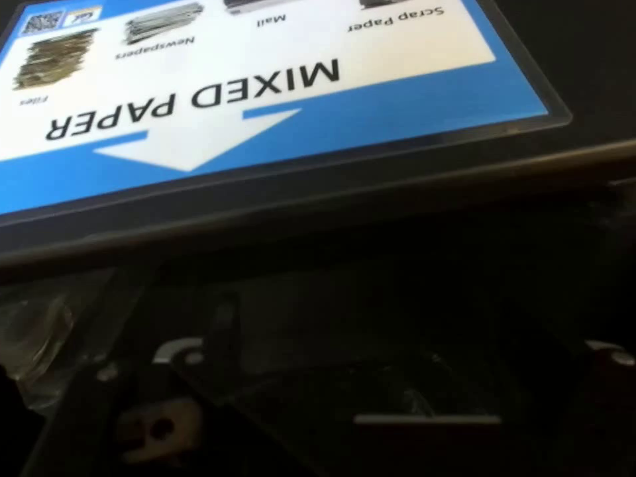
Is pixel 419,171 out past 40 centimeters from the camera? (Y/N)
N
